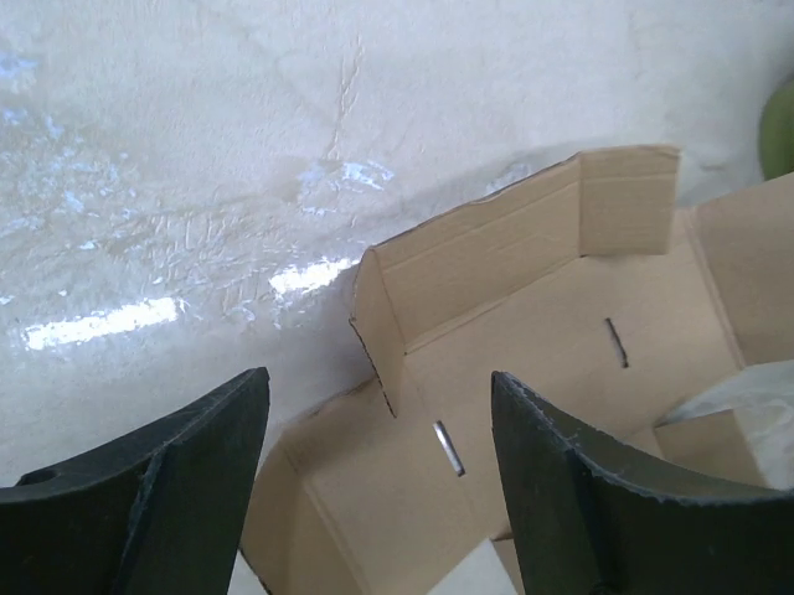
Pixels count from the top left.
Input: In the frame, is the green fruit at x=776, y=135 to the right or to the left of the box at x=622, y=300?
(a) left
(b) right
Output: b
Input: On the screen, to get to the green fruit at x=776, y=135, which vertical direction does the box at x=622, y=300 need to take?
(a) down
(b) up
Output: b
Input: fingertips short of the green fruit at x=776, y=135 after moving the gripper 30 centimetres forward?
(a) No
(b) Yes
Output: a
